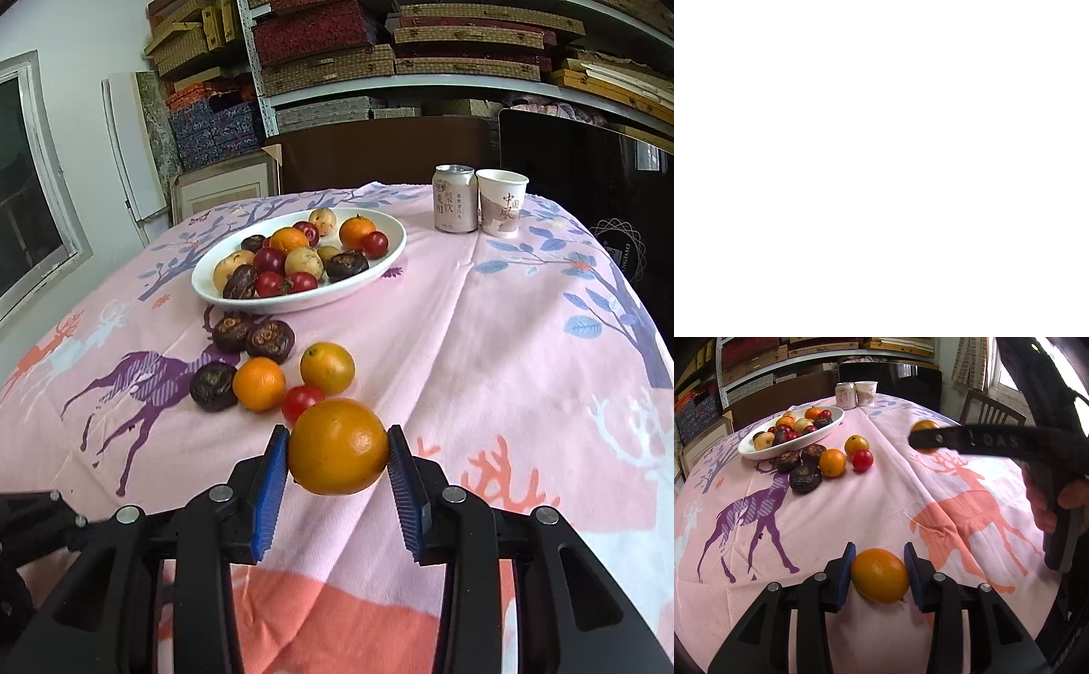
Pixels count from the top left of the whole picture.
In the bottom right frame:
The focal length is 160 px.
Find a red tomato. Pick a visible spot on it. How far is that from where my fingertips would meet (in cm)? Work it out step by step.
Where the fingertips would meet: pixel (878, 549), depth ≈ 13.1 cm
Red tomato: pixel (863, 461), depth ≈ 19.7 cm
Forward = object depth - fingertip depth = 19.7 - 13.1 = 6.6 cm
Right of the fingertips ≈ -2.0 cm
Down from the fingertips ≈ -9.4 cm
Total distance = √(forward² + right² + down²) = √(6.6² + (-2.0)² + (-9.4)²) = 11.7 cm
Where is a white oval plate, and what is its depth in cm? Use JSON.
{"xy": [830, 426], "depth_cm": 24.2}
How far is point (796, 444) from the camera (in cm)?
21.7
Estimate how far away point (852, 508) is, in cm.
16.8
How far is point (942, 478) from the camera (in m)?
0.20
